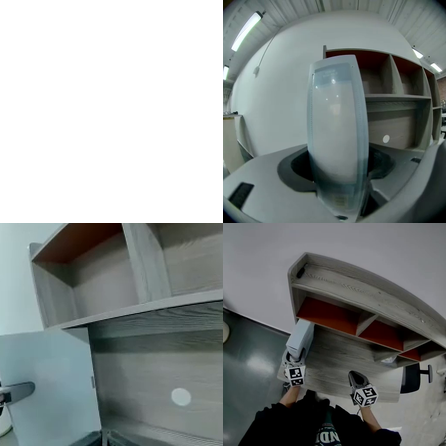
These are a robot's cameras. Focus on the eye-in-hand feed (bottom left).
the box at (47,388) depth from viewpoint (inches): 12.6
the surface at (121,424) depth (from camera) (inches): 17.3
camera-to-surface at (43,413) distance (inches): 11.9
